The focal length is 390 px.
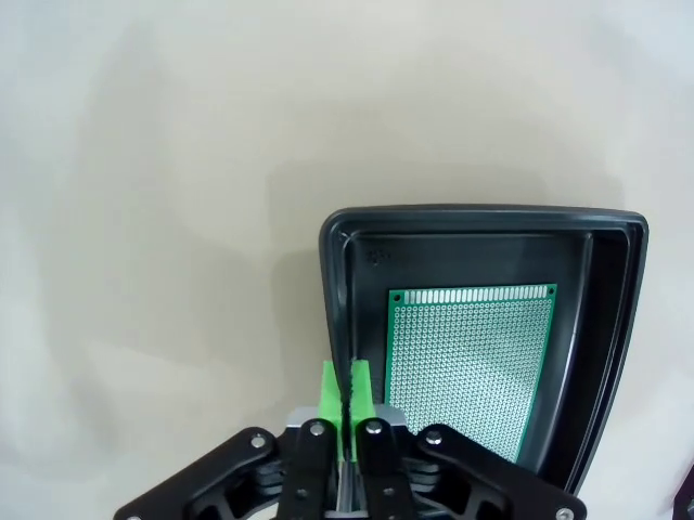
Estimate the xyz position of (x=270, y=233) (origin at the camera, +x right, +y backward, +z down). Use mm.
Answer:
(-29, -149, -12)

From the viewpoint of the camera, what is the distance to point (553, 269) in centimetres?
16.3

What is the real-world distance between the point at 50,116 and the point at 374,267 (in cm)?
15.6

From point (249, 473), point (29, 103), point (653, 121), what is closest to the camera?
point (249, 473)

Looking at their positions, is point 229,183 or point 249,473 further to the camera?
point 229,183

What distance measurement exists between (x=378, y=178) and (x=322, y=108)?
0.111 ft

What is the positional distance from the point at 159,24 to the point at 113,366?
0.15 metres

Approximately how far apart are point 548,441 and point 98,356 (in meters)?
0.24

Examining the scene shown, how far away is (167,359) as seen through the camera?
15.8cm

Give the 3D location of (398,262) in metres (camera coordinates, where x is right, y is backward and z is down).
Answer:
(0.020, -0.152, -0.001)

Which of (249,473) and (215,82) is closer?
(249,473)

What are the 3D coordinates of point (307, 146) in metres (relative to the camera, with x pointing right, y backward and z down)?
(-0.015, -0.141, -0.044)

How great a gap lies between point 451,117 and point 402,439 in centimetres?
11.7

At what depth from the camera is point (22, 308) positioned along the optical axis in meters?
0.15

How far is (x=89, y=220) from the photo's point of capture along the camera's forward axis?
0.14 m

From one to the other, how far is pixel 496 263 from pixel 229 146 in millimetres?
117

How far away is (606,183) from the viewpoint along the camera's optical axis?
155 millimetres

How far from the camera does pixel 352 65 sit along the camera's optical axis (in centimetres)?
13.4

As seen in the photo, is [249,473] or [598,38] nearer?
[249,473]

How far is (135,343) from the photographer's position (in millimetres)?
155

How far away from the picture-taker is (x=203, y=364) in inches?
6.32

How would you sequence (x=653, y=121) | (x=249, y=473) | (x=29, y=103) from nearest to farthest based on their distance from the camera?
(x=249, y=473), (x=29, y=103), (x=653, y=121)

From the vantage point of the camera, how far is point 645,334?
0.591ft
